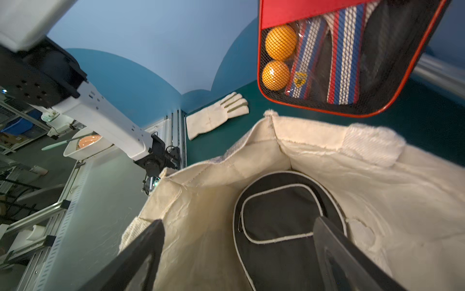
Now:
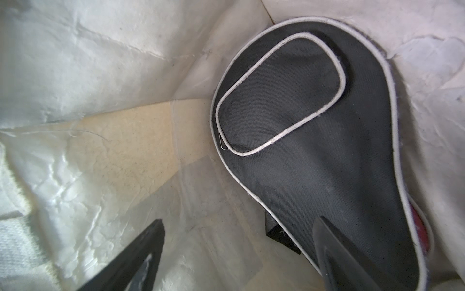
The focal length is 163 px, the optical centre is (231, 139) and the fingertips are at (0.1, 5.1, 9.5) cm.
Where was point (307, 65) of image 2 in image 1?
[306, 204]
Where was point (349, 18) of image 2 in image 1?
[331, 191]
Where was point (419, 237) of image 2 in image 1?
out of view
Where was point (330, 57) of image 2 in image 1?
[318, 206]
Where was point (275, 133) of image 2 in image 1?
[278, 235]
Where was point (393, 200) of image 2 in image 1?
out of view
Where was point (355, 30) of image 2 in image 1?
[332, 198]
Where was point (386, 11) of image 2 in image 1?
[347, 197]
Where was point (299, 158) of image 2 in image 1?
[289, 260]
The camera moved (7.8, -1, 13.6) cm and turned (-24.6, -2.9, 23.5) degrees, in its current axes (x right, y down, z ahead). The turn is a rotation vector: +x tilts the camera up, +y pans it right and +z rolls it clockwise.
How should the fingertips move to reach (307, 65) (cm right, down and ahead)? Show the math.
Same point in image 1: (306, 204)
Lens distortion: small, but non-square pixels can throw off triangulation
Estimated depth ≈ 17.0 cm
Right of the camera ≈ 7.9 cm
Down from the camera ≈ -7.1 cm
Offset = (right, down, depth) − fingertips = (7.9, -7.1, 17.0) − (0.1, 5.1, 9.5) = (7.8, -12.2, 7.5) cm
If I closed now, would that point be between the fingertips? no
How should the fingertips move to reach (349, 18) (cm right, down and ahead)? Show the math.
Same point in image 1: (331, 191)
Lens distortion: small, but non-square pixels can throw off triangulation
Estimated depth ≈ 14.6 cm
Right of the camera ≈ 10.6 cm
Down from the camera ≈ -10.1 cm
Offset = (right, down, depth) − fingertips = (10.6, -10.1, 14.6) − (0.1, 5.1, 9.5) = (10.5, -15.2, 5.1) cm
If I closed now, would that point be between the fingertips? no
